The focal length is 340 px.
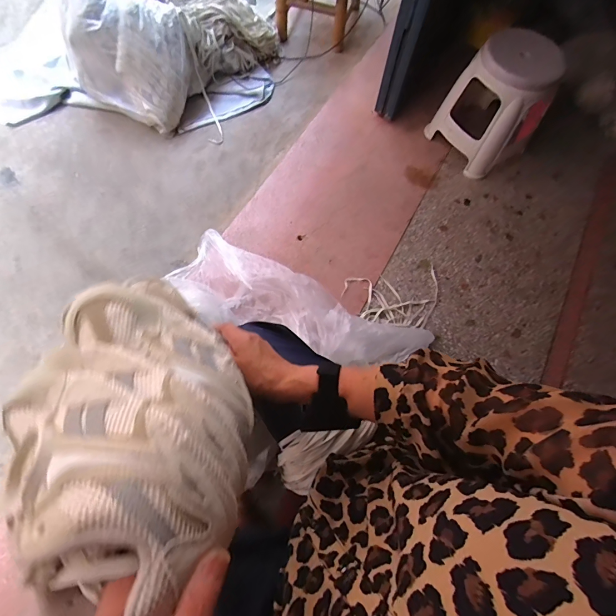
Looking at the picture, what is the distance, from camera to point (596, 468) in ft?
0.652

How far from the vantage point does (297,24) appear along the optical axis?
1.510 m

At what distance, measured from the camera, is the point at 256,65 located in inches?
54.58

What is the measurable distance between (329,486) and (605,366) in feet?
3.437

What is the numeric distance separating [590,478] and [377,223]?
1.013 meters

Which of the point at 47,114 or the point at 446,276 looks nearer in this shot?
the point at 446,276

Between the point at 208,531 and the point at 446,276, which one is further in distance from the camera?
the point at 446,276

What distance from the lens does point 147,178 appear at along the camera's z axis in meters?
1.176

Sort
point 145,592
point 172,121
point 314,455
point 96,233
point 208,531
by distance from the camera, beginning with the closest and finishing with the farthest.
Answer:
1. point 145,592
2. point 208,531
3. point 314,455
4. point 96,233
5. point 172,121

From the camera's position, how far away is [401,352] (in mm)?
890

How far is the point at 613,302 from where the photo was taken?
105.0cm

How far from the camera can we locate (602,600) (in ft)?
0.485

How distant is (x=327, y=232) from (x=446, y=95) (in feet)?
2.115

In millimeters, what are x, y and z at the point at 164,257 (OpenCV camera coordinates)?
(-438, -156, 1044)

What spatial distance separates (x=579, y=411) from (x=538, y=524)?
0.088m

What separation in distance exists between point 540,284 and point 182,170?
126.5 cm

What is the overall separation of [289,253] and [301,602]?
0.883m

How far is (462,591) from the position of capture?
0.187m

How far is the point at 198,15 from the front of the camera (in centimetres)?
120.8

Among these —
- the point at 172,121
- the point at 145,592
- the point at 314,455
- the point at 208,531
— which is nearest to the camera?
the point at 145,592

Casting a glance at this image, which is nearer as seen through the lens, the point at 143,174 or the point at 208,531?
the point at 208,531

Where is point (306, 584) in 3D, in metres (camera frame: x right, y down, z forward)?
(-0.001, 0.258, 0.319)

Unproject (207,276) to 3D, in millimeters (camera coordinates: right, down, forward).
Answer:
(-287, -89, 970)
